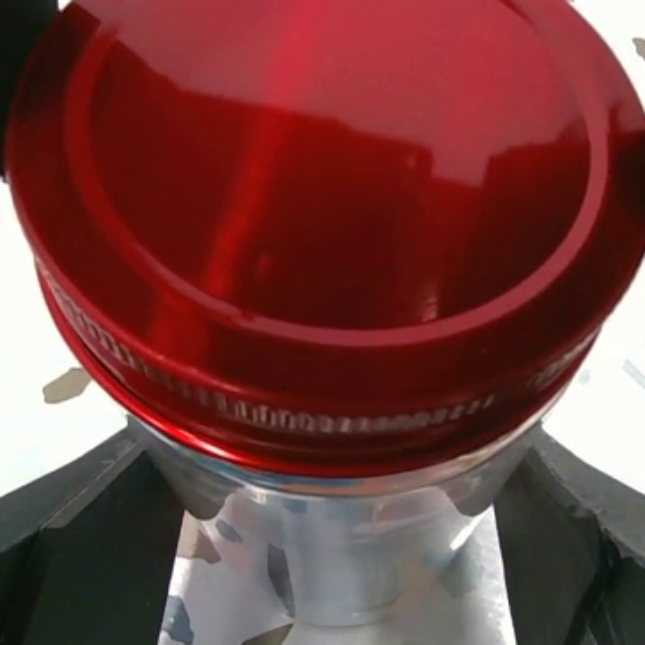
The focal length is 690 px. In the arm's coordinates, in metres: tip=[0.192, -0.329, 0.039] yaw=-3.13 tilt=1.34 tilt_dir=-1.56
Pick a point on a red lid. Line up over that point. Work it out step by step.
Red lid: pixel (328, 163)
Spot straight below the gripper: (340, 420)
Gap right in the picture ≈ 0.003 m
Gap up in the picture ≈ -0.008 m, after correcting for the viewing angle (in raw pixels, the point is above the landing spot)
Picture right, in the arm's axes = (cos(yaw), sin(yaw)) = (cos(-3.13), sin(-3.13)) = (-1.000, -0.012)
Picture up, in the arm's axes = (-sin(yaw), cos(yaw)) = (0.012, -1.000)
Move = gap right * picture right + gap up * picture up = 0.003 * (-1.000, -0.012) + (-0.008) * (0.012, -1.000) = (-0.003, 0.008) m
New position = tip + move = (0.192, -0.329) + (-0.003, 0.008) = (0.189, -0.321) m
Distance to move = sqrt((-0.003)^2 + 0.008^2) = 0.009 m
Lined up before moving (within 0.02 m)? 0.009 < 0.02, so yes
